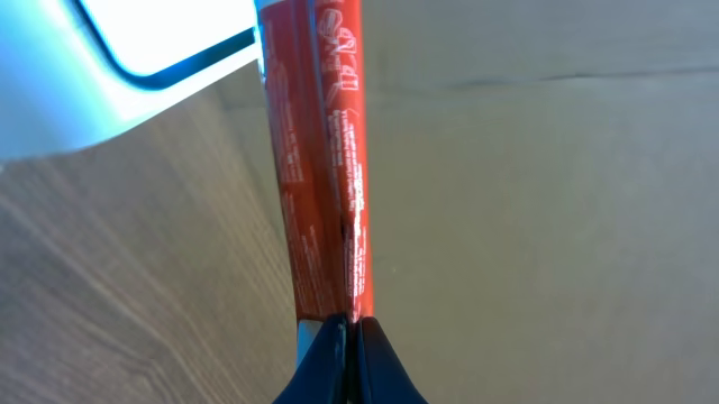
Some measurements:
Operator: For this image, determine the depth of point (424, 308).
(A) 39.7 centimetres
(B) 61.5 centimetres
Robot: A
Operator: Quick check: how far is point (580, 148) from point (424, 308)?
(A) 14.2 centimetres
(B) 22.5 centimetres
(C) 9.0 centimetres
(D) 35.7 centimetres
Robot: B
Operator: Compute the depth of point (374, 146) in camera coordinates.
(A) 56.5 centimetres
(B) 28.0 centimetres
Robot: B
Operator: At what distance from the camera does point (580, 148) appear?
(A) 12.8 centimetres
(B) 25.6 centimetres
(C) 3.2 centimetres
(D) 6.4 centimetres
Robot: B
Operator: Estimate the camera's range to point (397, 370).
(A) 3.5 centimetres
(B) 6.4 centimetres
(C) 1.9 centimetres
Robot: B
Operator: Does point (142, 256) or point (280, 360) sit farther from the camera?
(A) point (280, 360)
(B) point (142, 256)
Robot: A
Operator: Depth of point (516, 301) from the viewer?
(A) 383.4 centimetres
(B) 175.9 centimetres
(C) 80.7 centimetres
(D) 37.0 centimetres
Robot: D
